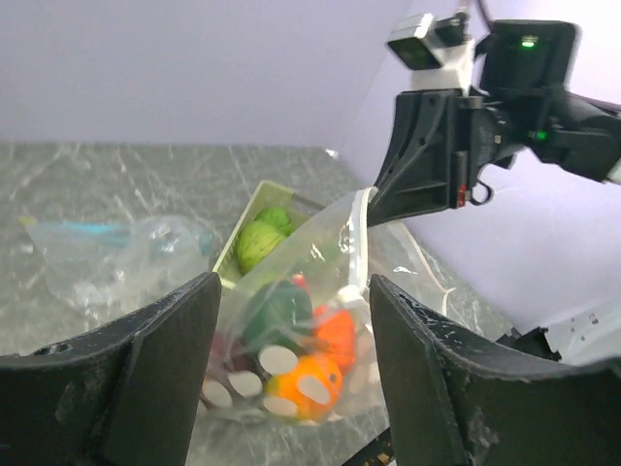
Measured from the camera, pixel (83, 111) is 68.9 cm away.
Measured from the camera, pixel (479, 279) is 90.7 cm away.
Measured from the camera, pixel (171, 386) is 9.9 cm away.
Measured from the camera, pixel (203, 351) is 12.6 cm away.
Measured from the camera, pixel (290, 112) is 98.7 cm away.
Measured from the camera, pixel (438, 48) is 30.7 cm away.
